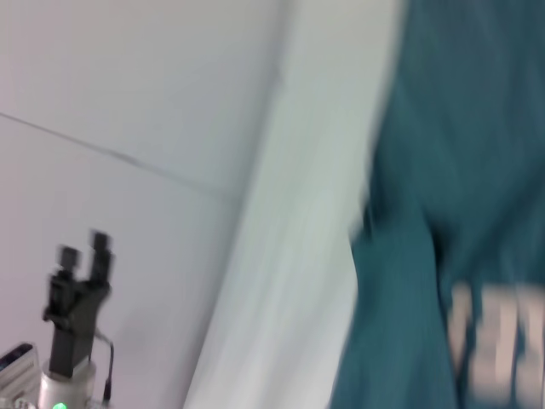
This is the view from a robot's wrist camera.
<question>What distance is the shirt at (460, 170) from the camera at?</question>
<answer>Roughly 16.5 inches</answer>
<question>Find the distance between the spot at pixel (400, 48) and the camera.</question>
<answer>Roughly 21.3 inches</answer>
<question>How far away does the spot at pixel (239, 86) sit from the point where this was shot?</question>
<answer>Roughly 36.2 inches</answer>
